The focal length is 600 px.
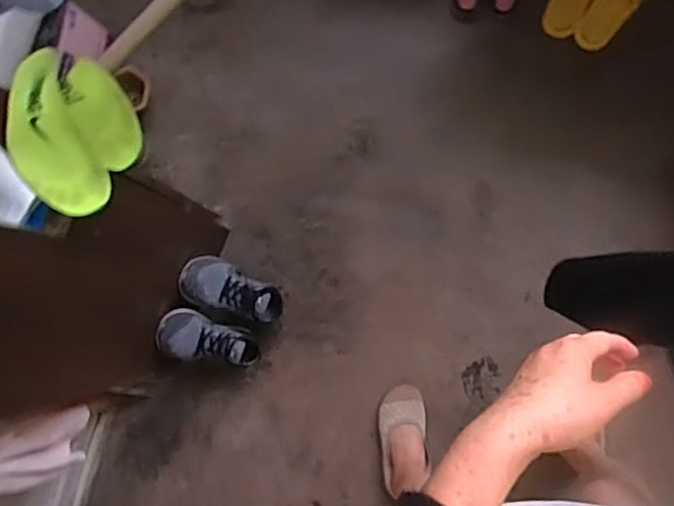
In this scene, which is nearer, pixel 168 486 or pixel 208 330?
pixel 208 330

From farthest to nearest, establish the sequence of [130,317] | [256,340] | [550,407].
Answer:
[256,340] > [130,317] > [550,407]

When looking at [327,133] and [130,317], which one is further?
[327,133]

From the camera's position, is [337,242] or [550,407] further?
[337,242]

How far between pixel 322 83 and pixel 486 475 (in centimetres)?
116.1

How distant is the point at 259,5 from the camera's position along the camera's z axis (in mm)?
1407

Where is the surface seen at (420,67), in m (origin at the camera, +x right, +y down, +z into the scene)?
(0.193, -0.431, 1.397)

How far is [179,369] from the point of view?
4.285 ft

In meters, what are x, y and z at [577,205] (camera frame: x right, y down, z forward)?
(0.521, -0.103, 1.318)

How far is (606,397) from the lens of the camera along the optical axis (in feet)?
1.40

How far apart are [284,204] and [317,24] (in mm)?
433

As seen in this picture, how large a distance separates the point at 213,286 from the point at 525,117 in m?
0.78

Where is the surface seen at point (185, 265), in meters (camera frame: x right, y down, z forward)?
(-0.301, 0.026, 1.180)

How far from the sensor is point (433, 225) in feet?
4.48

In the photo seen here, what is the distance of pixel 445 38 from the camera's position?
1.39m

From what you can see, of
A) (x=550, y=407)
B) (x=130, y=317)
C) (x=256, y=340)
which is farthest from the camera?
(x=256, y=340)

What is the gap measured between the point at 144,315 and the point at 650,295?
84.8cm

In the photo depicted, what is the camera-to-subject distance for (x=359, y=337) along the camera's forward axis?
53.49 inches

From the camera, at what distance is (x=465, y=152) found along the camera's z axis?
1370mm

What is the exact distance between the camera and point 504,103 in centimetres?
136.0

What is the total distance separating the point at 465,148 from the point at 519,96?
0.16 metres

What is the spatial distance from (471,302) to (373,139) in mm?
434

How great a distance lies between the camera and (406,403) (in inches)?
50.98
